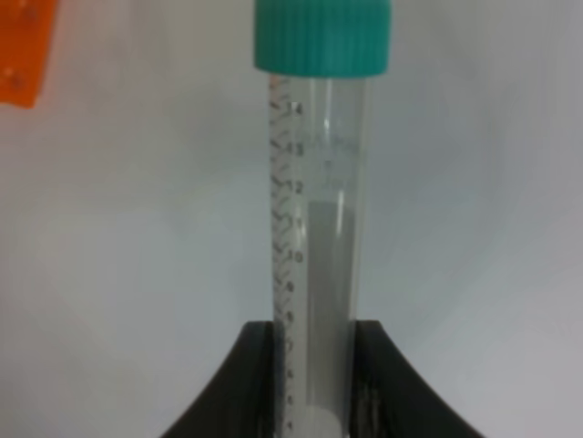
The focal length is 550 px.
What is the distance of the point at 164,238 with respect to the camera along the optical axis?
0.989ft

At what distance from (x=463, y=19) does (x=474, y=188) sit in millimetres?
88

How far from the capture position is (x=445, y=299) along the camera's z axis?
0.997 feet

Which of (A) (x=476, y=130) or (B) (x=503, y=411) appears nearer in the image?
(B) (x=503, y=411)

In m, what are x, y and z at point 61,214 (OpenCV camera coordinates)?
(-0.125, -0.003, 0.300)

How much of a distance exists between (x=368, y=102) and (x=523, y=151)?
0.087 m

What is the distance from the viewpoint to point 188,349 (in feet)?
1.003

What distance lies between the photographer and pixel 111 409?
98 millimetres

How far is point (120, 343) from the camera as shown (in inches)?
4.14

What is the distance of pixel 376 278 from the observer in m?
0.303

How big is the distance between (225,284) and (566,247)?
0.185m

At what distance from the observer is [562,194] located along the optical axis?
0.300m

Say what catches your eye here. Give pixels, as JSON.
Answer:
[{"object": "tube", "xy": [320, 228]}]

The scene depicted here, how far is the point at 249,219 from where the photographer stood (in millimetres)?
301

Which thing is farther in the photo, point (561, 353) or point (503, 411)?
point (561, 353)

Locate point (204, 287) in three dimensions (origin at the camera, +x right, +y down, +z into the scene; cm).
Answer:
(-4.9, 3.7, 30.3)

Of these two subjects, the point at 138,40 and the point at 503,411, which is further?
the point at 138,40

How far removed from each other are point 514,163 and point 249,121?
0.470ft
